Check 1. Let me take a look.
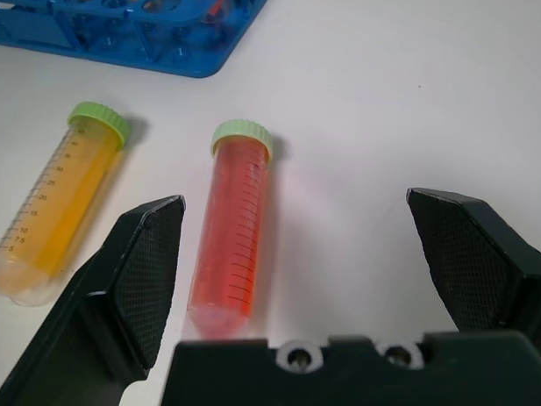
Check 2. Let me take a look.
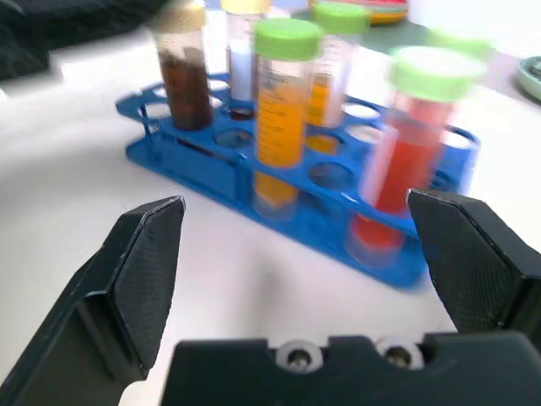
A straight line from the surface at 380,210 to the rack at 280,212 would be 6.7 cm long.
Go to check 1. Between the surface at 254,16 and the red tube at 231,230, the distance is 20.6 cm.
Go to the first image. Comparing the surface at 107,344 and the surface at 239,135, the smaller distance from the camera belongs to the surface at 107,344.
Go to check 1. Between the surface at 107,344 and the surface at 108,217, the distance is 14.2 cm.
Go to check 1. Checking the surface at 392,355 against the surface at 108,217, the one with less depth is the surface at 392,355.
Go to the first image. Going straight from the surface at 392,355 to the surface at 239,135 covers 14.9 cm.
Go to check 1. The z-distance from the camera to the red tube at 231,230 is 16.4 cm.
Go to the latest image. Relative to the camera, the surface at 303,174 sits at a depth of 19.9 cm.
